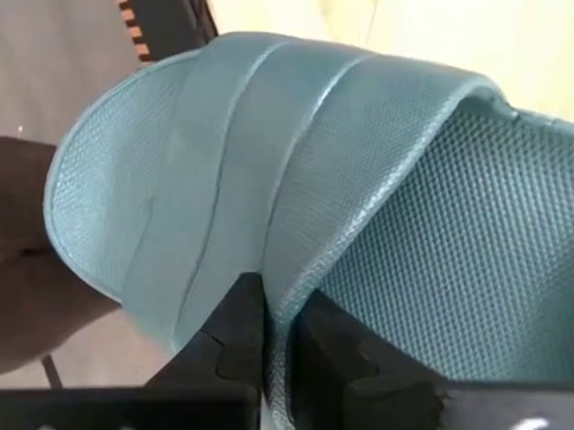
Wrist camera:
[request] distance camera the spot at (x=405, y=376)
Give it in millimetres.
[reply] 63 mm
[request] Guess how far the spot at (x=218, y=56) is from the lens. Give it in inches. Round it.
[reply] 5 in
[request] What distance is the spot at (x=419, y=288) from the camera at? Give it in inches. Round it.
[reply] 5 in
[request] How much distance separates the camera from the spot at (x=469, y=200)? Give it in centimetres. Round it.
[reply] 12 cm
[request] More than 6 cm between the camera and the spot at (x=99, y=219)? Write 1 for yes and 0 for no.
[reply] 1
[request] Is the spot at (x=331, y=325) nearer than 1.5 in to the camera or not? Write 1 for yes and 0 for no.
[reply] 0
